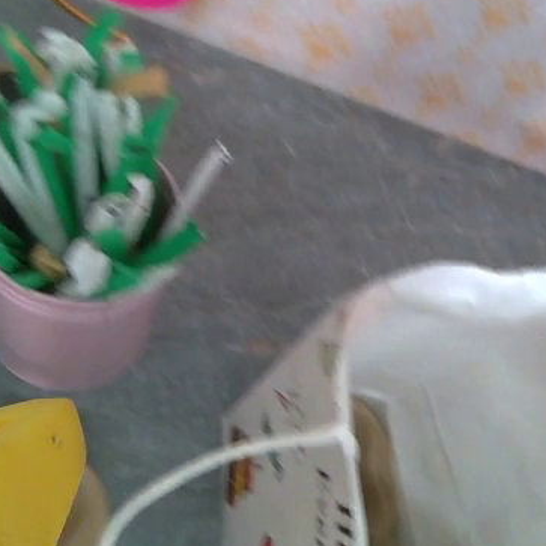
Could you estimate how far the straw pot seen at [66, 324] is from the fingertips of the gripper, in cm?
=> 26
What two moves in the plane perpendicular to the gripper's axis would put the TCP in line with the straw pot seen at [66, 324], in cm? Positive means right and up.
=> [-15, -11]
